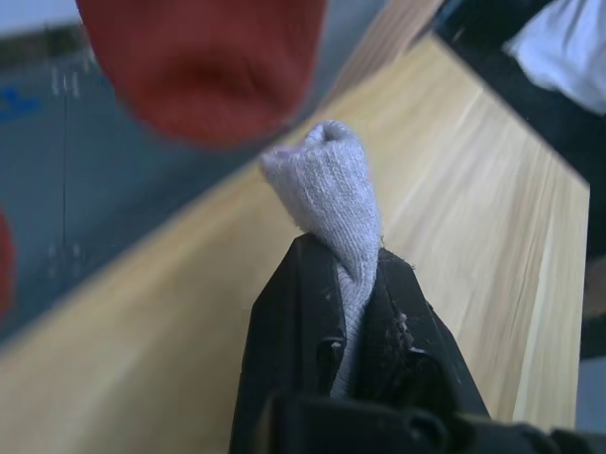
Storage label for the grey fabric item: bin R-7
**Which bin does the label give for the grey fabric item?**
The label gives bin R-7.

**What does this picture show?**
A black gripper pinches a piece of light grey fabric above a light wooden surface, with a blurry red object nearby.

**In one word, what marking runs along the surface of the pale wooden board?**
Grain

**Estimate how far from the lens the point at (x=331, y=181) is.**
0.074 meters.

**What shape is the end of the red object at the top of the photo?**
Its lower end is rounded.

